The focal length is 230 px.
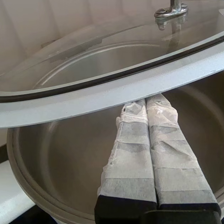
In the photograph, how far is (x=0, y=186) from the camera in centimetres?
26.1

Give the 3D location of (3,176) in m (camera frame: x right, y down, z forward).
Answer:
(-0.123, 0.074, 0.270)

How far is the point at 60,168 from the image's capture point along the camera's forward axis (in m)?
0.352

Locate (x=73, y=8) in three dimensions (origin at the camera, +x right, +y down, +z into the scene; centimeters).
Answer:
(-7.8, -21.1, 46.9)

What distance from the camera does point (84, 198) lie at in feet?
1.051

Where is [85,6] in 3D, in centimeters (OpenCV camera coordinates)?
(-5.4, -21.9, 47.7)

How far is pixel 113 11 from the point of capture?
50.6cm

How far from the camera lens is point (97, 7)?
488 millimetres

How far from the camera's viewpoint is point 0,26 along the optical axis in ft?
1.406

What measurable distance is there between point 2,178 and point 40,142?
0.095m

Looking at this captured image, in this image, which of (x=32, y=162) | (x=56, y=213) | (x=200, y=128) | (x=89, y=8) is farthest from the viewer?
(x=89, y=8)

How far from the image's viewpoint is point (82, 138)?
1.293 ft

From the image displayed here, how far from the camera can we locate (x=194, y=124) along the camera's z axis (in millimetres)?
385

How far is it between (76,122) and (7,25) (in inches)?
8.72

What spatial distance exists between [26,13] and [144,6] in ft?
0.852

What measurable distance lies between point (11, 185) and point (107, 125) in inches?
7.48

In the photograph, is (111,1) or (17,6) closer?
(17,6)

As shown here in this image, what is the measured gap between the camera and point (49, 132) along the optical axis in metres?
0.378

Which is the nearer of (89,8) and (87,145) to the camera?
(87,145)

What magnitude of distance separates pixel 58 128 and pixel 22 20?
22.1cm

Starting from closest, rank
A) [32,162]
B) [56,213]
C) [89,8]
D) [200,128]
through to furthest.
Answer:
[56,213], [32,162], [200,128], [89,8]

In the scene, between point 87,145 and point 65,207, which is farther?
point 87,145

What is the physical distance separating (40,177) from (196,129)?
0.822 ft
